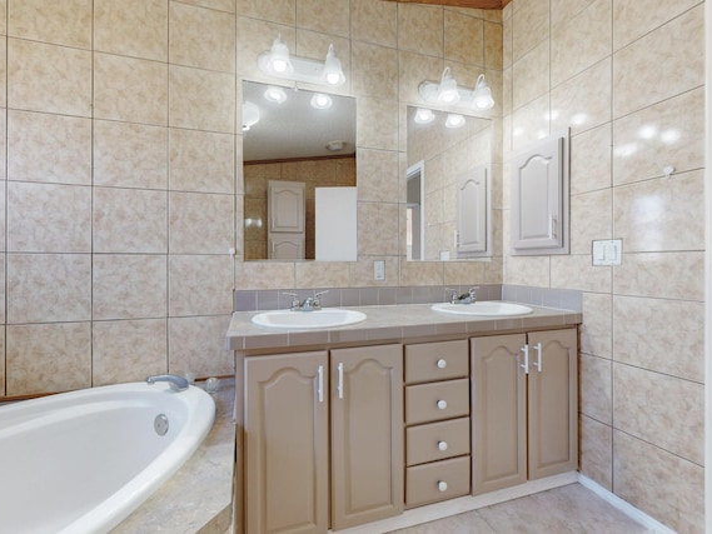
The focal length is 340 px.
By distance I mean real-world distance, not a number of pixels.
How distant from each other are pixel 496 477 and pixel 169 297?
5.69 feet

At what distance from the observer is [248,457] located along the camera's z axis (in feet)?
3.88

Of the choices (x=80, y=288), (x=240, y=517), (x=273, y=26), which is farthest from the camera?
(x=273, y=26)

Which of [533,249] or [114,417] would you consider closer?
[114,417]

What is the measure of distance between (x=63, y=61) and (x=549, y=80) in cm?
241

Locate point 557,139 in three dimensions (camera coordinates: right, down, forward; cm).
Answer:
(106, -67, 184)

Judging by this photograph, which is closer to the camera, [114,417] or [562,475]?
[114,417]

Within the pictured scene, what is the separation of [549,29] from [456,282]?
4.89 feet

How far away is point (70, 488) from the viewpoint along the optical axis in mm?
1265

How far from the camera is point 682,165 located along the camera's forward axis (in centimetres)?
133

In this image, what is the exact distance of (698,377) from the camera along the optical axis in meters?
1.29

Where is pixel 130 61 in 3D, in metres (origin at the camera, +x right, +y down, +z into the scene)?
(-1.06, -0.96, 1.59)

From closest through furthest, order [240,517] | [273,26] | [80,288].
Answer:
[240,517]
[80,288]
[273,26]

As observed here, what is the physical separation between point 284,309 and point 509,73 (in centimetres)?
204

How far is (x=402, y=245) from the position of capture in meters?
2.05

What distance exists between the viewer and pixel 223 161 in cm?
173

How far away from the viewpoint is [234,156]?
1.75 metres

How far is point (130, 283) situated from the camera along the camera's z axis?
1588mm

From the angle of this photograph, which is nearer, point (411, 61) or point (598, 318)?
point (598, 318)

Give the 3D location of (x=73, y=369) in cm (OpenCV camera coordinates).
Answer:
(-128, 46, 151)

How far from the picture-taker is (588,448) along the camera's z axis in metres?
1.71

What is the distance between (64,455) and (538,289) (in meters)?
2.34

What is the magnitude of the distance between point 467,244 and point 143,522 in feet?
6.55
